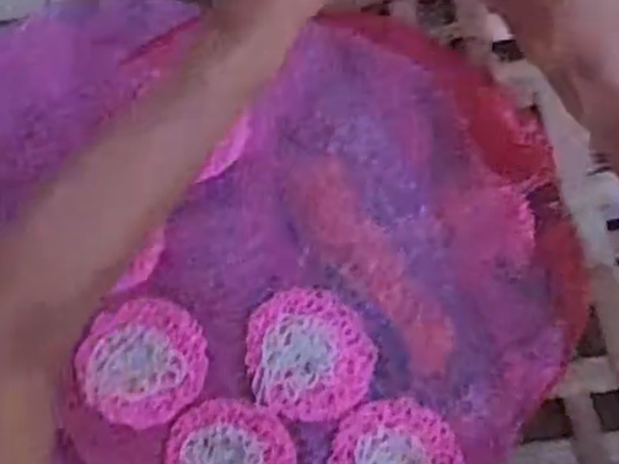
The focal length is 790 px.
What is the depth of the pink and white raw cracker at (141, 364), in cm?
49.6
